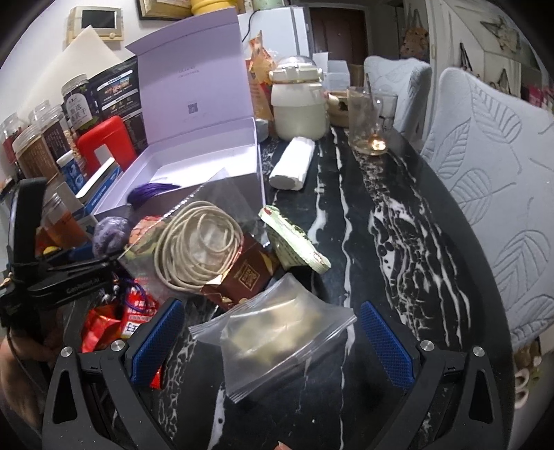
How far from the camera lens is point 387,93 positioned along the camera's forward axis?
251 millimetres

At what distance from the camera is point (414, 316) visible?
0.445 feet

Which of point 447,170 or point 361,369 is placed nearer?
point 361,369

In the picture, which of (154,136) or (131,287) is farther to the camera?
(154,136)

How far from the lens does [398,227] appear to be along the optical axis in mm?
202

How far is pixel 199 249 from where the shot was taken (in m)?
0.16

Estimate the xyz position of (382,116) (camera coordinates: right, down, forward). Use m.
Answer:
(0.166, -0.182, 0.256)

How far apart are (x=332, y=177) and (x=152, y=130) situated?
35.4 cm

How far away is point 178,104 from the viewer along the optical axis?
32.2 centimetres

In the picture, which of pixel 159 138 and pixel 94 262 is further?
pixel 159 138

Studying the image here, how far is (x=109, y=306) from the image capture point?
15.8 centimetres

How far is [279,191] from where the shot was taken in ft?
0.88

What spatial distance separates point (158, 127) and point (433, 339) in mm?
510

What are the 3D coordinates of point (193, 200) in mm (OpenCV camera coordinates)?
(-65, -29, 163)

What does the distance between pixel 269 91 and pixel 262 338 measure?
390 mm

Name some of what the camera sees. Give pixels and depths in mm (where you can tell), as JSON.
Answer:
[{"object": "clear zip bag", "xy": [284, 332]}, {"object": "white jug", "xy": [300, 107], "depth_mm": 303}, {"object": "white roll", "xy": [293, 163], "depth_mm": 275}, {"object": "black marble table", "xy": [398, 242], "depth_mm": 188}, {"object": "glass", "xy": [364, 118]}]

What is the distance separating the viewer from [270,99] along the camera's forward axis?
339 mm

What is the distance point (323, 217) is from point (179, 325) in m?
0.18
